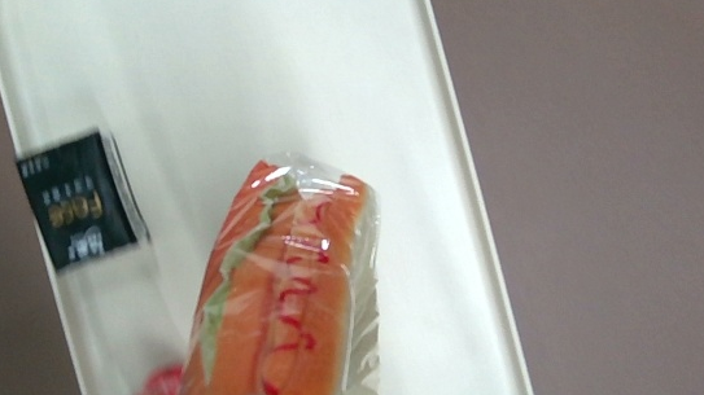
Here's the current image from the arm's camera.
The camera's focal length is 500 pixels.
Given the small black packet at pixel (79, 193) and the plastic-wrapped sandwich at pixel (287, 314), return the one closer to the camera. the plastic-wrapped sandwich
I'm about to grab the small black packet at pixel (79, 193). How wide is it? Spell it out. five centimetres
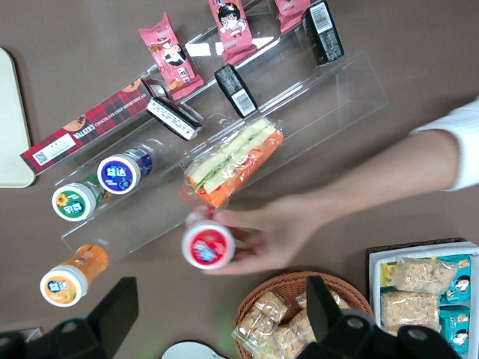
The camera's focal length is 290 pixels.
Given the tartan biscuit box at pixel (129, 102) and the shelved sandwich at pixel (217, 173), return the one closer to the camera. the shelved sandwich
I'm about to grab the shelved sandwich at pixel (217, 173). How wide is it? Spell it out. five centimetres
